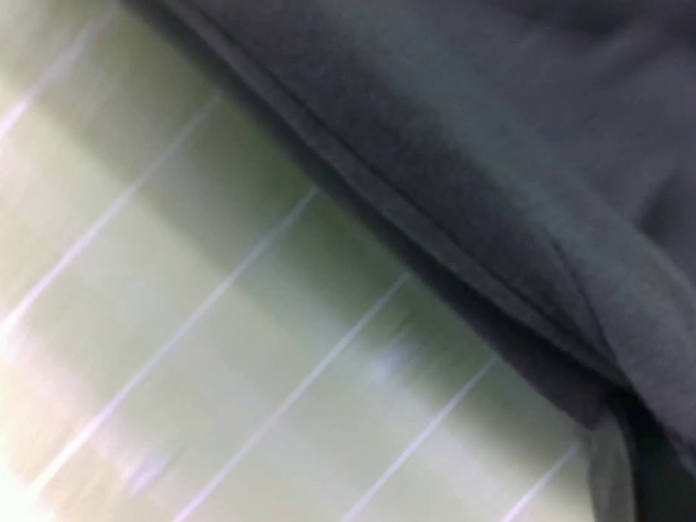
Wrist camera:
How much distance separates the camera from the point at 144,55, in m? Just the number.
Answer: 0.26
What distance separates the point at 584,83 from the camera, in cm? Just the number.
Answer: 26
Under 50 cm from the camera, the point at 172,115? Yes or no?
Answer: Yes.
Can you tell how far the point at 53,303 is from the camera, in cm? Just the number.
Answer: 27
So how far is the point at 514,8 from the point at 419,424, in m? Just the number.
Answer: 0.16
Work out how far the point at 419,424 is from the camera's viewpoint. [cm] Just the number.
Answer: 27
